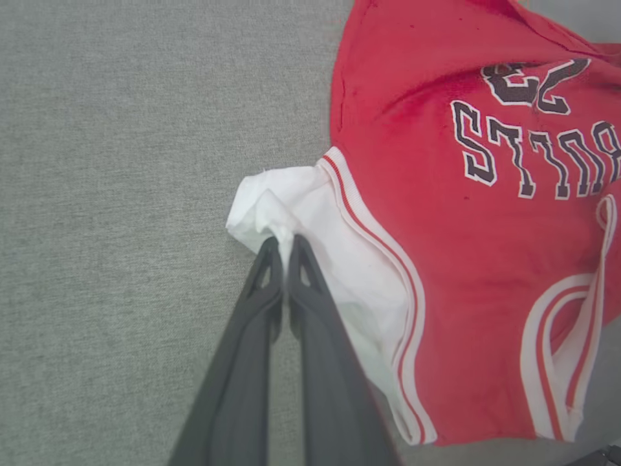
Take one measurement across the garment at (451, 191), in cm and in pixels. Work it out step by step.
Real size ≈ 23.1 cm
Opposite edges: (331, 106), (620, 312)
Apparent size = √((620 − 331)² + (312 − 106)²) = 355 px
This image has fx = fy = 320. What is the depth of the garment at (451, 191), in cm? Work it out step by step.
Depth = focal length × real size ÷ apparent size = 320 × 23.1 ÷ 355 = 20.8 cm
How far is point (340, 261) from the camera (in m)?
0.174
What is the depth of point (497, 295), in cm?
18.7
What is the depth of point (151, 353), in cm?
15.3
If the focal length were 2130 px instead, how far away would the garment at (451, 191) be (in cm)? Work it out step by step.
Depth = focal length × real size ÷ apparent size = 2130 × 23.1 ÷ 355 = 138.6 cm
